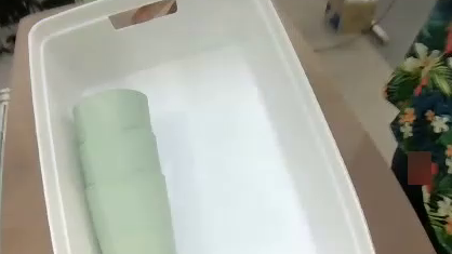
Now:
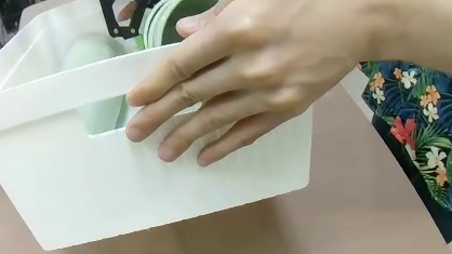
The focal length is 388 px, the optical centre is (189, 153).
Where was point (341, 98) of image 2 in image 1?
[364, 145]
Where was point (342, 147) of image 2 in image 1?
[365, 204]
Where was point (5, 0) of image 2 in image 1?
out of view
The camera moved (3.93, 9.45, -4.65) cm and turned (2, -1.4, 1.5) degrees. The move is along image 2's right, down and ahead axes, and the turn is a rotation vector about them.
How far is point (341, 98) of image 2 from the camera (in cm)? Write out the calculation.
In image 1: (364, 145)
Lens distortion: too large to triangulate
Estimated depth: about 63.1 cm
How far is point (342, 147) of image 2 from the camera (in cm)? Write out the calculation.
In image 1: (365, 204)
Lens distortion: too large to triangulate
Estimated depth: about 56.4 cm
